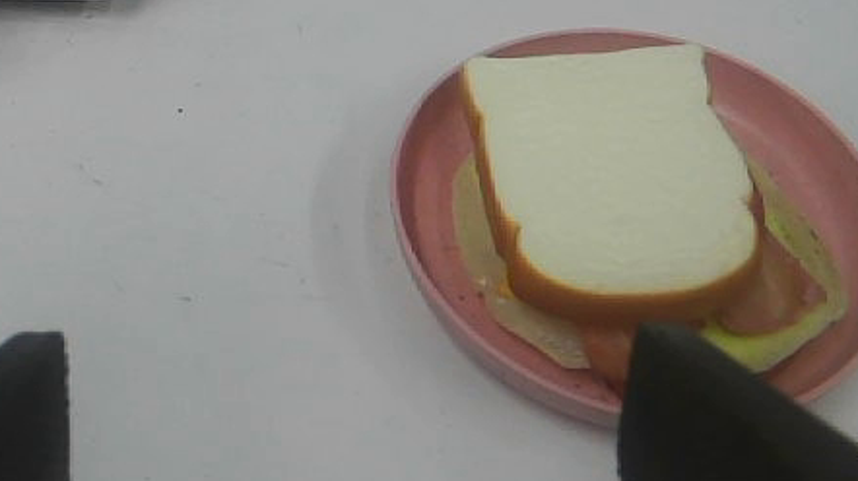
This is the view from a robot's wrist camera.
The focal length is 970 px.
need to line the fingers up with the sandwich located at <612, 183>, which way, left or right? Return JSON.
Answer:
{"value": "right"}
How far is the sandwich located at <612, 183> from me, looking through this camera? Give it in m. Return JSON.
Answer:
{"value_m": 0.386}
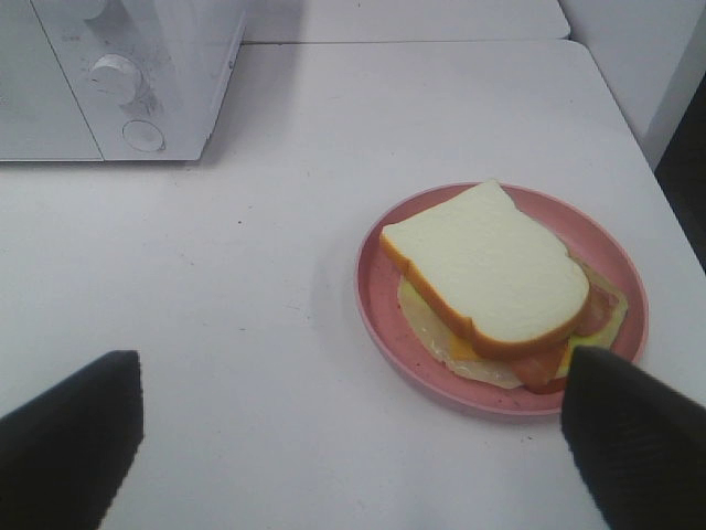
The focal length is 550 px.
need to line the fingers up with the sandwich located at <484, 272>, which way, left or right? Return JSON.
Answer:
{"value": "right"}
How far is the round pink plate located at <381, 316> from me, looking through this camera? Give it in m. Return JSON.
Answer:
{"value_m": 0.416}
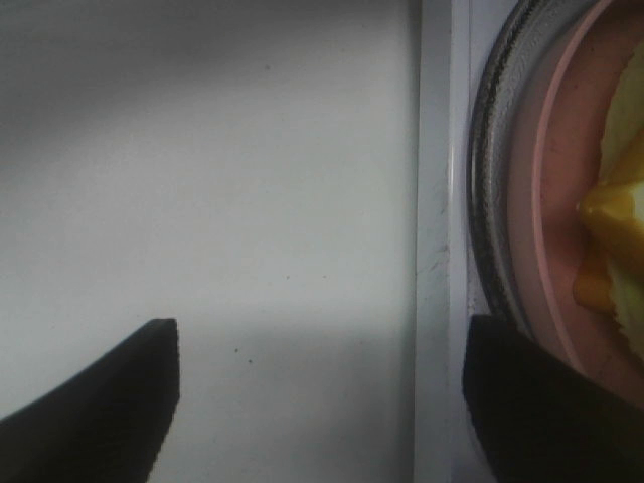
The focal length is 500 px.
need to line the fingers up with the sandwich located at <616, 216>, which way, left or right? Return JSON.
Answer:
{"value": "right"}
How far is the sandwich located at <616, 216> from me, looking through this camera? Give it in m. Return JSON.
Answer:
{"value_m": 0.160}
